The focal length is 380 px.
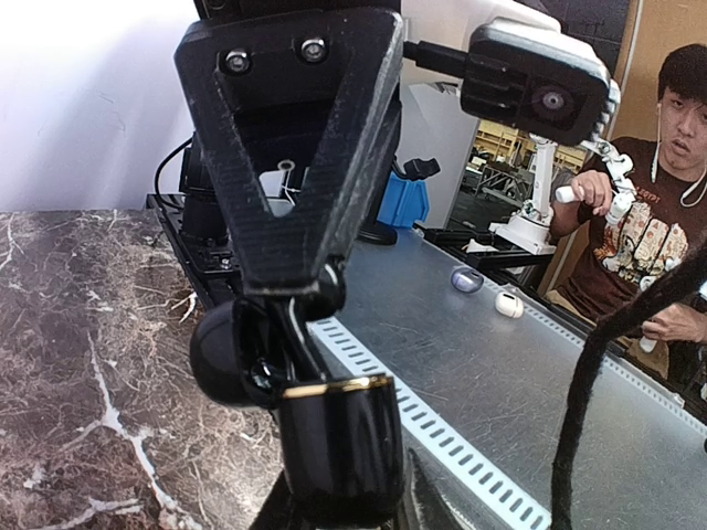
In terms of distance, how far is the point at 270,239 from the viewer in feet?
0.269

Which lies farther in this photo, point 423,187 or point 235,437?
point 423,187

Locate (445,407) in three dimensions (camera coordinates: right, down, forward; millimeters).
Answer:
(89, 124, 310)

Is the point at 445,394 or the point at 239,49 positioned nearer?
the point at 239,49

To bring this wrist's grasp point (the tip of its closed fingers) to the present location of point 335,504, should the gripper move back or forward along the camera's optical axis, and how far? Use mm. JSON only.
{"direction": "back", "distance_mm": 38}

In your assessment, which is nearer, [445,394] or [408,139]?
[445,394]

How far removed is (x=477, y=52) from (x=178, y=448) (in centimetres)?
25.8

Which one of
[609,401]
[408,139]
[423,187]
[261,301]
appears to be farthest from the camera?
[408,139]

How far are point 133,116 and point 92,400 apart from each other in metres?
0.494

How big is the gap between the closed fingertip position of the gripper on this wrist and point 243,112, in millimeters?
107

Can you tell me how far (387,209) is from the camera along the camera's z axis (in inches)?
29.76

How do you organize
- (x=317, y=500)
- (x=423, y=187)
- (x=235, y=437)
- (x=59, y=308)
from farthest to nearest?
(x=423, y=187) > (x=59, y=308) > (x=235, y=437) > (x=317, y=500)

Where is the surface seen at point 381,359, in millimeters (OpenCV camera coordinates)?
(35, 89, 355)

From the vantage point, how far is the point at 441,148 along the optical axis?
1.296 meters

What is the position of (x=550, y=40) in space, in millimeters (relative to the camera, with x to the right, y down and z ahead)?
(67, -74, 95)

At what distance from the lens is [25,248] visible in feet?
1.117

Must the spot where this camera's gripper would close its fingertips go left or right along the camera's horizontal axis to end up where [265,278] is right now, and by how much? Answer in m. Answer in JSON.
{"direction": "left", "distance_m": 0.019}

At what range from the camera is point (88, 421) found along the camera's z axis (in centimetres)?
19.7

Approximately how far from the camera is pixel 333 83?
10.0cm

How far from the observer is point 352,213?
0.309 feet

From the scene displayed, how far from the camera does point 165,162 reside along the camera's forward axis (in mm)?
583

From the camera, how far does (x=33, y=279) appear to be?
0.300 metres

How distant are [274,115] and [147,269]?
1.135 ft

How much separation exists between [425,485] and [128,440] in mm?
212

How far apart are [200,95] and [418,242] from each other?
0.680 metres

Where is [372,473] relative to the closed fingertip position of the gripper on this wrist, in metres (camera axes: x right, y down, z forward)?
(0.002, -0.020, -0.037)

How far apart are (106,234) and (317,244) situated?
47.3 centimetres
